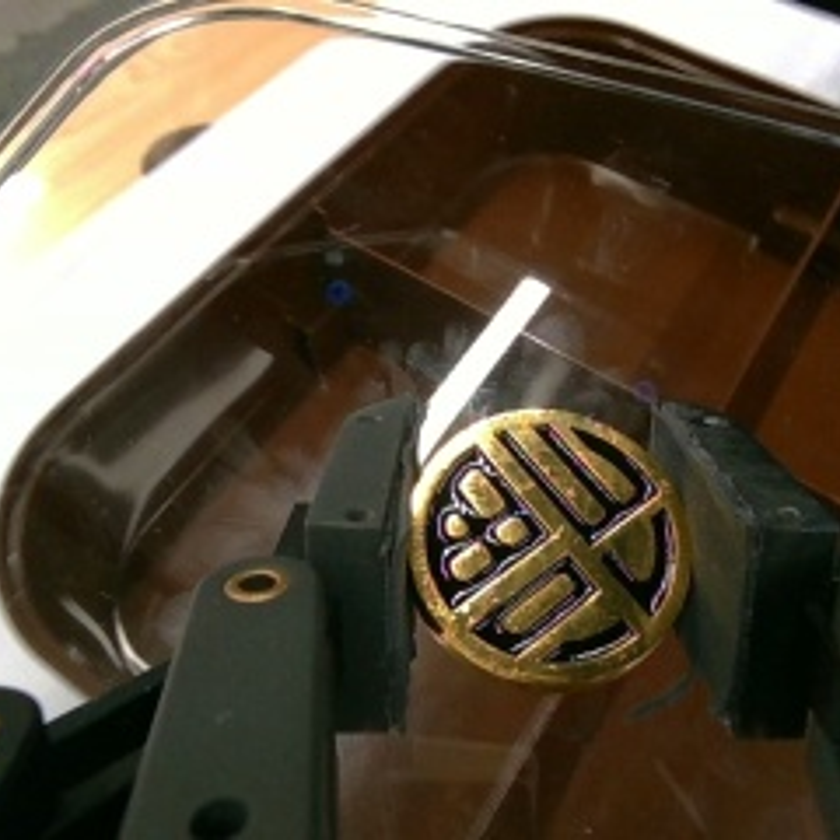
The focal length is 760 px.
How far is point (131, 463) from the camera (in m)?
0.21
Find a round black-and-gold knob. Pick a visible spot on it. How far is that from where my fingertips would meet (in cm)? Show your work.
Where the fingertips would meet: pixel (534, 470), depth ≈ 11.4 cm
Round black-and-gold knob: pixel (547, 547), depth ≈ 8.3 cm
Ahead = object depth - fingertip depth = 8.3 - 11.4 = -3.1 cm
Right of the fingertips ≈ -0.1 cm
Down from the fingertips ≈ 0.6 cm
Total distance = √(ahead² + right² + down²) = √((-3.1)² + (-0.1)² + 0.6²) = 3.2 cm
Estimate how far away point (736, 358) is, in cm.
26.2
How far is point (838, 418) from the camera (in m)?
0.25
